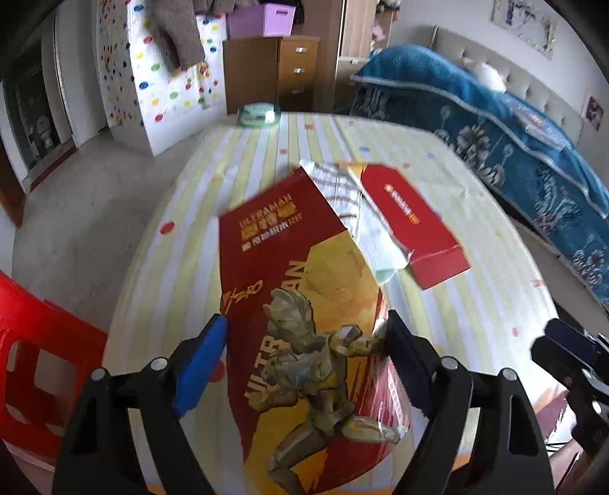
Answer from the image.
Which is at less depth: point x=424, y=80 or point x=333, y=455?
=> Point x=333, y=455.
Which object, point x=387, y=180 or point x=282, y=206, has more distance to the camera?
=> Point x=387, y=180.
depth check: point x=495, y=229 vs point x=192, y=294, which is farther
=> Point x=495, y=229.
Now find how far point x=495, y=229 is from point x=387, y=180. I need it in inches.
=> 6.0in.
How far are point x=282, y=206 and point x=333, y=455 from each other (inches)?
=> 5.8in.
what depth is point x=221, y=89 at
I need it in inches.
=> 45.7in.
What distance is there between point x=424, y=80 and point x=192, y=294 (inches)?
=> 21.7in.
